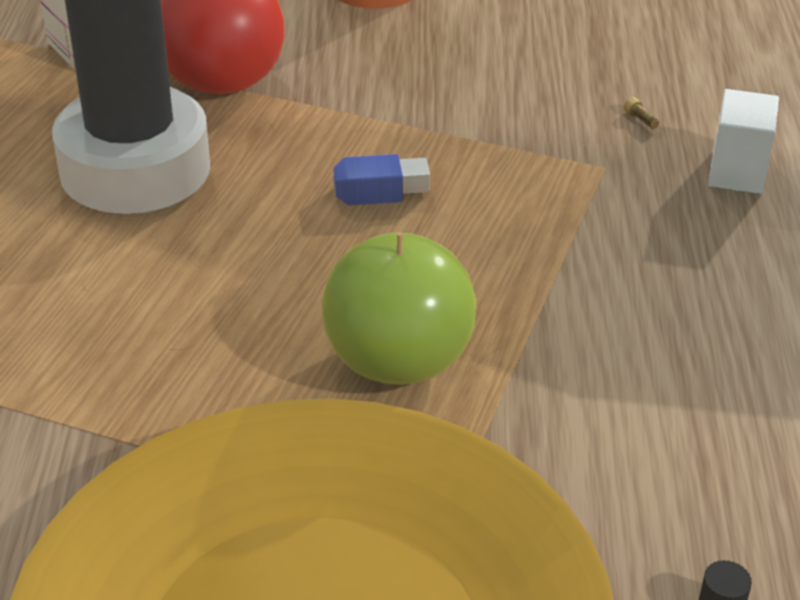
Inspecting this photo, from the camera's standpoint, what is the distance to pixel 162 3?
790mm

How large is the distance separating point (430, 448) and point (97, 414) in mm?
149

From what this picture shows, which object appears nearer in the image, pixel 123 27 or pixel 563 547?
pixel 563 547

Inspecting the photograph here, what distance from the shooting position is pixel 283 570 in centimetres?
55.9

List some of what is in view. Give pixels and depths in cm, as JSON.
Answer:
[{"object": "block", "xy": [743, 141], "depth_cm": 73.8}, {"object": "bolt", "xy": [640, 112], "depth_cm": 80.2}]

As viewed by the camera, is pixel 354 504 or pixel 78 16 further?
pixel 78 16

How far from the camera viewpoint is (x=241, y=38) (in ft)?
2.563

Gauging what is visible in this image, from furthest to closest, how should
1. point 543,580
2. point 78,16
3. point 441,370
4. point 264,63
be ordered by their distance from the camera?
1. point 264,63
2. point 78,16
3. point 441,370
4. point 543,580

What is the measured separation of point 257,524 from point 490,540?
0.092 metres

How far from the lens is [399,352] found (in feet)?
1.993

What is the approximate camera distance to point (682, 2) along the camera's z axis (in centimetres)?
91.0

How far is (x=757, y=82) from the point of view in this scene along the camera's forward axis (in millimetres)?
840

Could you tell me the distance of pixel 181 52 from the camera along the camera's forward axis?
78.4cm

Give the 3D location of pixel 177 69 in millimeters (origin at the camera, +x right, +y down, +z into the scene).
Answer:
(-121, -126, 795)

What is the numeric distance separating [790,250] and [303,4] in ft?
1.150

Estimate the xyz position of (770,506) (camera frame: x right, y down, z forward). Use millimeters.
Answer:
(151, 84, 592)

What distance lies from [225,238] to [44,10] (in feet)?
0.724

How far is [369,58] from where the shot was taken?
33.69 inches
